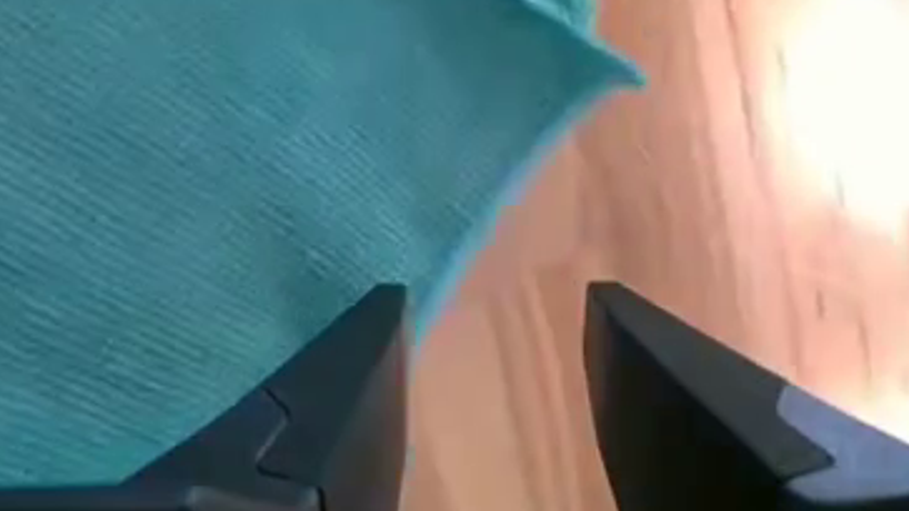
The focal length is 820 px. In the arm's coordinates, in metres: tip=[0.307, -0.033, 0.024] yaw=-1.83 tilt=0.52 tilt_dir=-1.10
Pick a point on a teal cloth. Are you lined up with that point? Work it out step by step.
Teal cloth: pixel (111, 58)
Going straight down, the gripper lands at: (404, 284)
Gap right in the image ~ -0.047 m
Gap up in the image ~ 0.036 m
Image right, in the arm's axes = (cos(yaw), sin(yaw)) = (cos(-1.83), sin(-1.83)) = (-0.256, -0.967)
Image up, in the arm's axes = (-sin(yaw), cos(yaw)) = (0.967, -0.256)
Move = gap right * image right + gap up * image up = -0.047 * (-0.256, -0.967) + 0.036 * (0.967, -0.256) = (0.047, 0.036) m
Target = tip + move = (0.307, -0.033) + (0.047, 0.036) = (0.354, 0.003) m
Length of the move = sqrt(0.047**2 + 0.036**2) = 0.059 m
Lined up (within 0.02 m)? 0.059 >= 0.02, so no
